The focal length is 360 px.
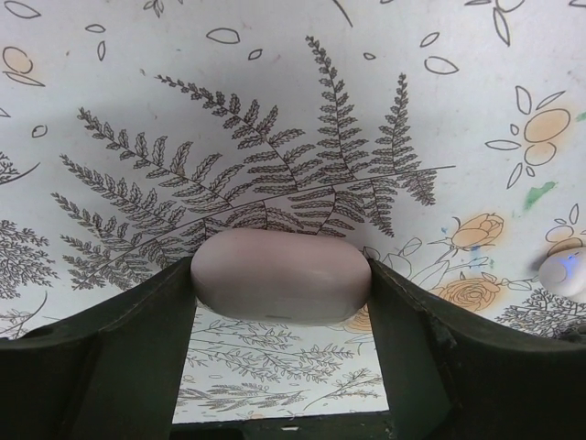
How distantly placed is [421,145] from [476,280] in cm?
7.5

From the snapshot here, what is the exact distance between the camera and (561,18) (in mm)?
91

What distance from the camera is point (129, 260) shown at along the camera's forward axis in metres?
0.150

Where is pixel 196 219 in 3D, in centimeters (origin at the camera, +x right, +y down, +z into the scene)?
(-3.4, -0.1, 13.5)

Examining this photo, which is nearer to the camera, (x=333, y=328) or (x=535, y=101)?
(x=535, y=101)

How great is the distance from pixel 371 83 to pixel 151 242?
100mm

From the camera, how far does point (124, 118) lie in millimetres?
110

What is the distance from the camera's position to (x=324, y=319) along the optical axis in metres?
0.135

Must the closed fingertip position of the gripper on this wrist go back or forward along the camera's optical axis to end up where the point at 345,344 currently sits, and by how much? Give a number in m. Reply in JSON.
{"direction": "forward", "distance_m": 0.038}

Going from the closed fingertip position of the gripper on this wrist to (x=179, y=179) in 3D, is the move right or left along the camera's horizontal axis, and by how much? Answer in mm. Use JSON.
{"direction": "left", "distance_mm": 35}

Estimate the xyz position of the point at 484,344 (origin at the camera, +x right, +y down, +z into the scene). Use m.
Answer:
(0.035, 0.021, 0.063)

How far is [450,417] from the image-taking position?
7.4cm

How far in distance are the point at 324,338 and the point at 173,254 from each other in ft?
0.292

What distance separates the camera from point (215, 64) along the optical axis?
0.326 feet

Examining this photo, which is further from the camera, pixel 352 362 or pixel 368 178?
pixel 352 362

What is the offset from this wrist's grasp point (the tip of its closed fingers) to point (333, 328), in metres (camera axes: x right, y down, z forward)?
(0.025, 0.034, 0.029)

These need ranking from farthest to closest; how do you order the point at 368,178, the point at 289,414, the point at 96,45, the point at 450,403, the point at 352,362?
1. the point at 289,414
2. the point at 352,362
3. the point at 368,178
4. the point at 96,45
5. the point at 450,403

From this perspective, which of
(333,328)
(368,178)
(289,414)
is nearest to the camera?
(368,178)

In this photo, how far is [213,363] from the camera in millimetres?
202

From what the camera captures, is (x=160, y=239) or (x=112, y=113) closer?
(x=112, y=113)

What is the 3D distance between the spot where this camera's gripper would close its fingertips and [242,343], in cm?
6.3

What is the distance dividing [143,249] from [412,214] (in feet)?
0.349

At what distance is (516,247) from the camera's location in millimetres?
142

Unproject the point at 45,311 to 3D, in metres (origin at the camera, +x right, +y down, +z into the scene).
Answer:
(-0.117, 0.043, 0.173)

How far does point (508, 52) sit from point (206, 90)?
8.4 centimetres

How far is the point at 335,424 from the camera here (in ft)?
0.845

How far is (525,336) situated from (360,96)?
0.241 ft
